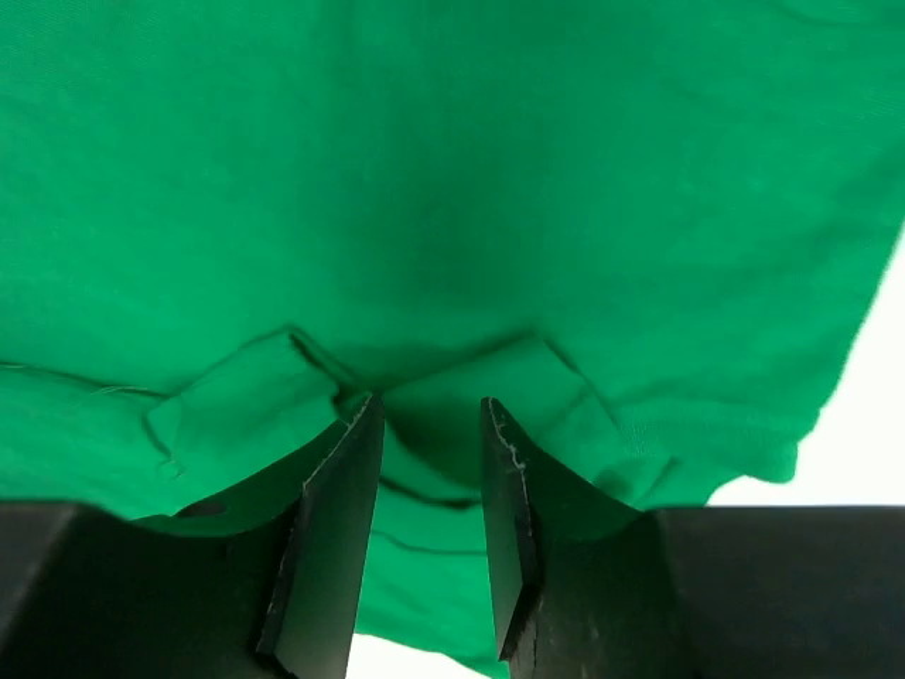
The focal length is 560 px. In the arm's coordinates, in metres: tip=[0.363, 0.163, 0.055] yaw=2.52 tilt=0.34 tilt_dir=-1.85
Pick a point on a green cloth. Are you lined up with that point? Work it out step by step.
Green cloth: pixel (608, 215)
Going straight down, the gripper lands at: (449, 331)
Offset right in the image ≈ 0.046 m
Offset up in the image ≈ 0.041 m
Image right, in the arm's axes = (cos(yaw), sin(yaw)) = (cos(2.52), sin(2.52)) = (-0.813, 0.582)
Image up, in the arm's axes = (-sin(yaw), cos(yaw)) = (-0.582, -0.813)
Move = offset right * image right + offset up * image up = 0.046 * (-0.813, 0.582) + 0.041 * (-0.582, -0.813) = (-0.061, -0.007) m
New position = tip + move = (0.363, 0.163) + (-0.061, -0.007) = (0.302, 0.156) m
Length of the move = sqrt((-0.061)^2 + (-0.007)^2) = 0.061 m
Lined up (within 0.02 m)? 0.061 >= 0.02, so no
